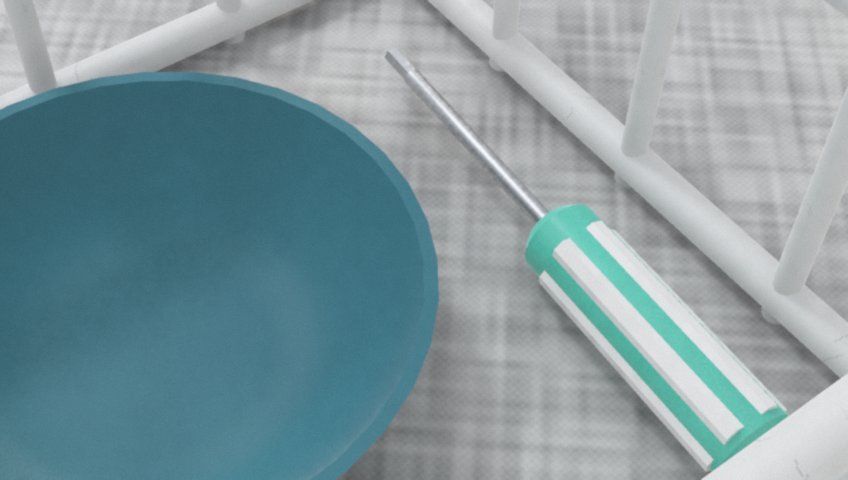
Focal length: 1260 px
The screwdriver seen at [628, 311] lies at a distance from pixel [321, 288] of about 69 millimeters.
The actual distance between pixel [587, 464] and pixel [313, 390] is close to 60 millimeters.
The depth of the screwdriver seen at [628, 311] is 267 millimeters.
The distance from the camera to pixel [22, 54] is 306 millimeters.
From the viewpoint of this photo, pixel [50, 4] is 354 millimeters away.
In camera coordinates, pixel [587, 464] has a depth of 266 millimeters.
